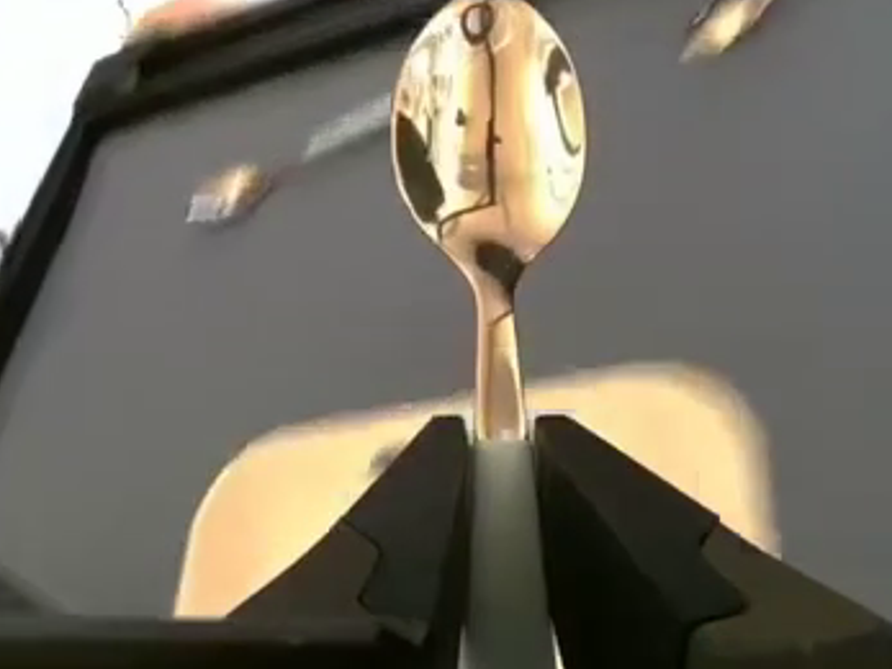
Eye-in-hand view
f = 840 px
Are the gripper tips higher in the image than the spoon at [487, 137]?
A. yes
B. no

B

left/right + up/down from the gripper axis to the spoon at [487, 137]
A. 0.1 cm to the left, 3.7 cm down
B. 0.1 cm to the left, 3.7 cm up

B

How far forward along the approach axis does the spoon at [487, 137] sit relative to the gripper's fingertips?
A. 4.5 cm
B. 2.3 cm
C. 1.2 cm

B

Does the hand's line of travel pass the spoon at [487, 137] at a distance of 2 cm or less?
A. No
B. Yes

A

